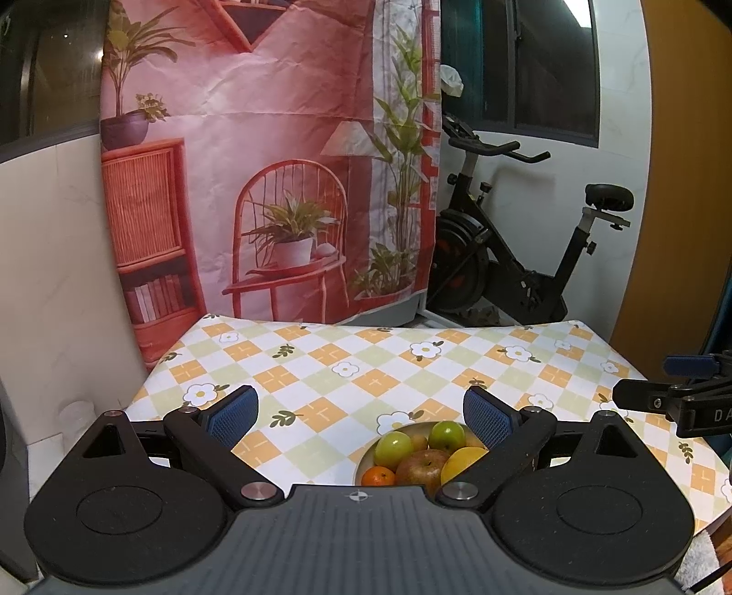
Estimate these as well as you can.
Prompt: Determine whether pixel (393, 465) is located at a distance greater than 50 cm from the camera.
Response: No.

